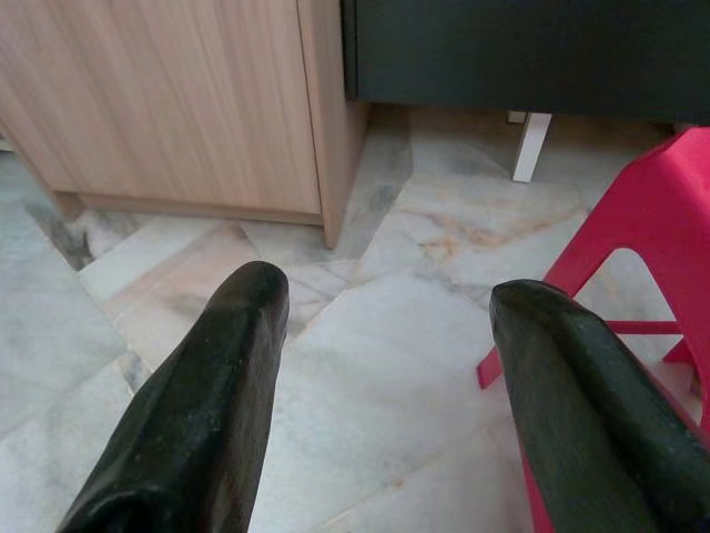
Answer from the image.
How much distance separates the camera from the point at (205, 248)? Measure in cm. 88.0 cm or so.
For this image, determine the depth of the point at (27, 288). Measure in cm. Approximately 82.7 cm.
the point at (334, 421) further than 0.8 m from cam No
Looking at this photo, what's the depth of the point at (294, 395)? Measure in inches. Depth: 26.7 in.
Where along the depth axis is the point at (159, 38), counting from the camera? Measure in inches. The depth is 23.9 in.
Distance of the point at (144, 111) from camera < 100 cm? Yes
